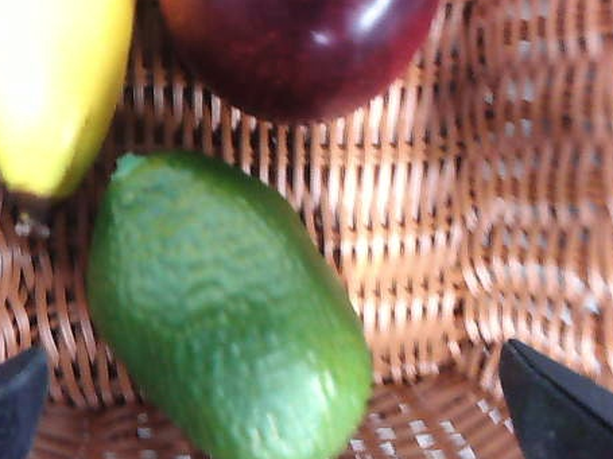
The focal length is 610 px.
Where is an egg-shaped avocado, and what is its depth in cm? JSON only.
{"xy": [227, 314], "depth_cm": 12.9}
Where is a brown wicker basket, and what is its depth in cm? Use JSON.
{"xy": [536, 159], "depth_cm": 16.7}
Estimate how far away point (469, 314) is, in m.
0.192
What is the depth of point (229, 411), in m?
0.128
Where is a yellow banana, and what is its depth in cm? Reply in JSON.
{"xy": [46, 24], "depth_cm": 13.4}
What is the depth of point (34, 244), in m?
0.174
